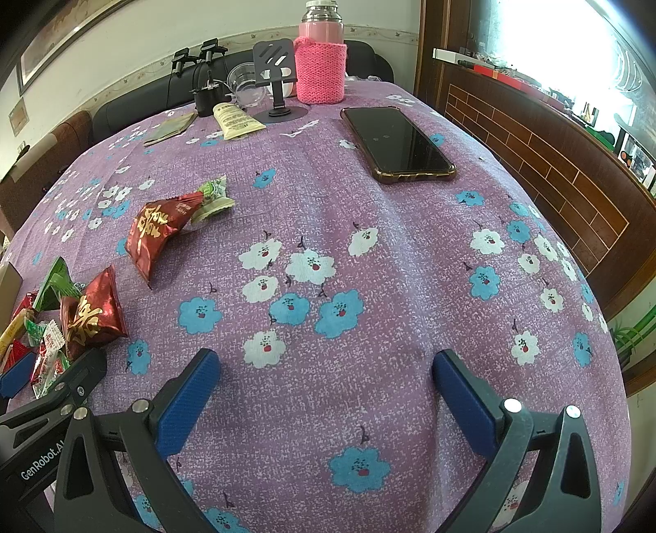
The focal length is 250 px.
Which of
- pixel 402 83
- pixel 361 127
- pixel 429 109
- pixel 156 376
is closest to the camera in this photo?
pixel 156 376

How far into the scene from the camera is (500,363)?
0.318ft

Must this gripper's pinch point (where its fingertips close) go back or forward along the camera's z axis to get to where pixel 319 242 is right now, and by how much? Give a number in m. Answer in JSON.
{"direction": "forward", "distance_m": 0.020}

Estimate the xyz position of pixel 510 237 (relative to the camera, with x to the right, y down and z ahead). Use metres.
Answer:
(0.129, -0.028, 0.141)

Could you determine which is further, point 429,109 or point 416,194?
point 429,109

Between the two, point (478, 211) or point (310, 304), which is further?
point (478, 211)

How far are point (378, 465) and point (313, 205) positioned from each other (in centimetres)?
15.8

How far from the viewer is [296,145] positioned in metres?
0.228

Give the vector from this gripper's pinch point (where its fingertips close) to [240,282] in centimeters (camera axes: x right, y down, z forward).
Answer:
(-5.0, -3.4, 0.8)

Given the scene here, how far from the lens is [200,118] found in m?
0.348

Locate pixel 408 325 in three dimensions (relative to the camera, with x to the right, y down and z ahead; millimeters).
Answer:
(39, 23, 115)

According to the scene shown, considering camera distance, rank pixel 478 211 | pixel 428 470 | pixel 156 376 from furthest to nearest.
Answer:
pixel 478 211
pixel 156 376
pixel 428 470

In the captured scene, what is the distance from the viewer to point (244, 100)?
35.1cm

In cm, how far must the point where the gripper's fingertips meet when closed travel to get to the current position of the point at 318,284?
3.3

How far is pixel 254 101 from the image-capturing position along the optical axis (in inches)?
13.83

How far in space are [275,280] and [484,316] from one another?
0.115 metres

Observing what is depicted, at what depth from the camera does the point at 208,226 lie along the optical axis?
165mm

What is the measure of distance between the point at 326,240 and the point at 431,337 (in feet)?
0.269

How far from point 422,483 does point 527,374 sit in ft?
0.241

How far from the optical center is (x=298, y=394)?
0.329ft

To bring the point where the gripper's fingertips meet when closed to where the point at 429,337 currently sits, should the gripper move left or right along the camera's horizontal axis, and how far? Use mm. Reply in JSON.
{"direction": "right", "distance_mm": 48}

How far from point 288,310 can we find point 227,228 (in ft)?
0.265

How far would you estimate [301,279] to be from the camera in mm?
134

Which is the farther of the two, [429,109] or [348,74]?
[348,74]

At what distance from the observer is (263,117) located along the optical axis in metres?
0.304

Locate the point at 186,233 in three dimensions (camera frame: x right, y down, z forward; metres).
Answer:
(-0.103, -0.033, 0.163)

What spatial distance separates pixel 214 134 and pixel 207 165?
0.105 metres
